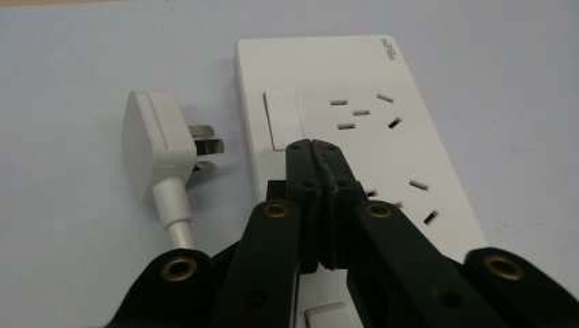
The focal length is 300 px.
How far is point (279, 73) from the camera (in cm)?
13.8
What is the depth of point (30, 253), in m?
0.12
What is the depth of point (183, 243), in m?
0.10
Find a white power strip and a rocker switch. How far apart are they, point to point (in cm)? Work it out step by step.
White power strip: at (381, 137), depth ~ 12.9 cm
Rocker switch: at (284, 119), depth ~ 12.6 cm
Difference in the image plane ~ 4.3 cm
Depth difference = 12.9 - 12.6 = 0.3 cm
Straight-line distance = sqrt(difference in the image plane**2 + depth difference**2) = sqrt(4.3**2 + 0.3**2) = 4.3 cm
